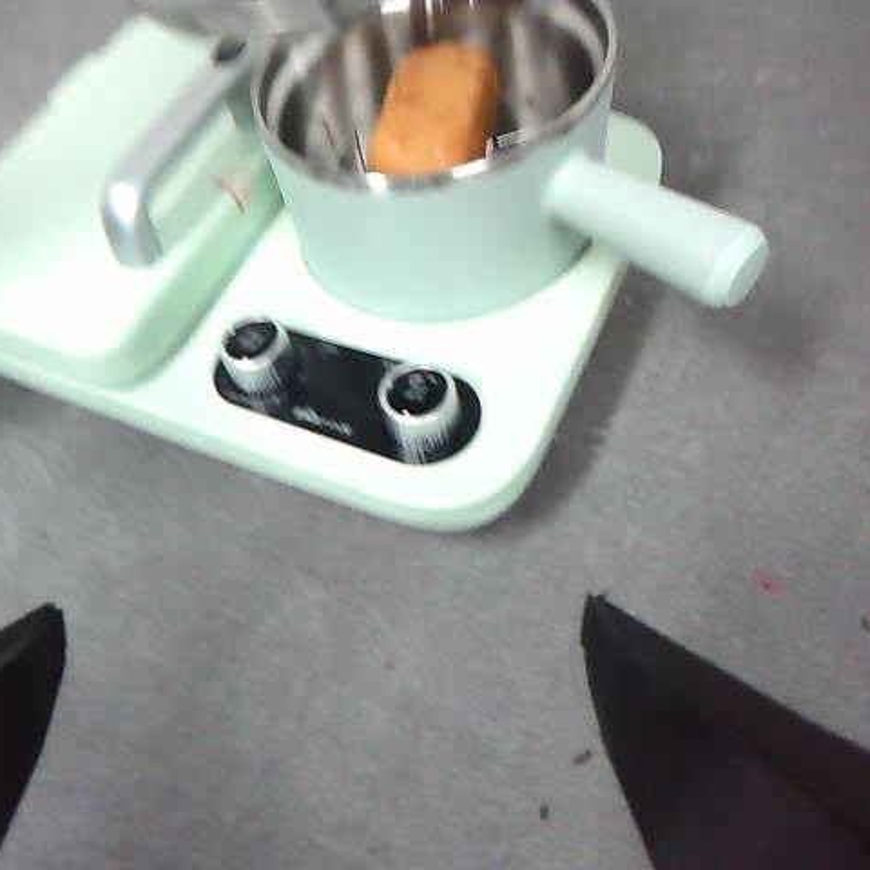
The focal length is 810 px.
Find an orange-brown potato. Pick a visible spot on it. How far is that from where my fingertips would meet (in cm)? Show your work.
Where the fingertips would meet: at (329, 628), depth ≈ 12.3 cm
Orange-brown potato: at (434, 109), depth ≈ 35.0 cm
Forward = object depth − fingertip depth = 35.0 − 12.3 = 22.7 cm
Right of the fingertips ≈ 4.7 cm
Down from the fingertips ≈ -16.8 cm
Straight-line distance = √(forward² + right² + down²) = √(22.7² + 4.7² + (-16.8)²) = 28.6 cm
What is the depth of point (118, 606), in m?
0.404
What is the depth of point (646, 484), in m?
0.379
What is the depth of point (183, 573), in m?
0.406
